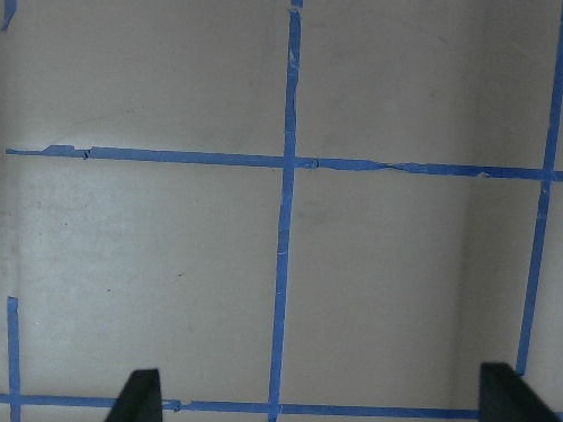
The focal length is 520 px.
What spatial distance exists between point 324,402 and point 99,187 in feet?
0.96

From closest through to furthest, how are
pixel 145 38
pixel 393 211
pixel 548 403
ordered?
pixel 145 38, pixel 393 211, pixel 548 403

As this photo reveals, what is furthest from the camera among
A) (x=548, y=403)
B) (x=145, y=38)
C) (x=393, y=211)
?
(x=548, y=403)

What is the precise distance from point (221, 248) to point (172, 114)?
12.8 cm

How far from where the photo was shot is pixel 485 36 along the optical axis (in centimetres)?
45.5

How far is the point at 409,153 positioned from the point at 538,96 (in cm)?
12.6

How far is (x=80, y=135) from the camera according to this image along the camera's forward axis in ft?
1.51

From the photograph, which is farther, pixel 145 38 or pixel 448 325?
pixel 448 325

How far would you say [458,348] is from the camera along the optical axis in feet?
1.67

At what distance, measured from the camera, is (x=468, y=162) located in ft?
1.56

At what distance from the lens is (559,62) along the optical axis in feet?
1.51

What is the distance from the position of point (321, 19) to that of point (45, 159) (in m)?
0.27

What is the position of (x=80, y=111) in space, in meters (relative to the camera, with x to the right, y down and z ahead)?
(-0.176, -0.087, 0.455)

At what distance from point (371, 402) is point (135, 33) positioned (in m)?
0.41

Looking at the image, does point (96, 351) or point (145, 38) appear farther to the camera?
point (96, 351)

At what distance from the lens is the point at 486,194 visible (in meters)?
0.48

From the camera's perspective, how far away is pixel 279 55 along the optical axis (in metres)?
0.45

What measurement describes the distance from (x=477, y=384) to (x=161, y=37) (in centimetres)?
43.8

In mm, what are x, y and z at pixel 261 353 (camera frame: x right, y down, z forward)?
(-19, 135, 502)

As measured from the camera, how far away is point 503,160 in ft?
1.56

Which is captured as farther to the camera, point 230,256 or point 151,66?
point 230,256

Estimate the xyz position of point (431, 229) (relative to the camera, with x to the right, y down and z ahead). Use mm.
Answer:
(139, 16, 485)

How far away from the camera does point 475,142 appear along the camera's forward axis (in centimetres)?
47.2
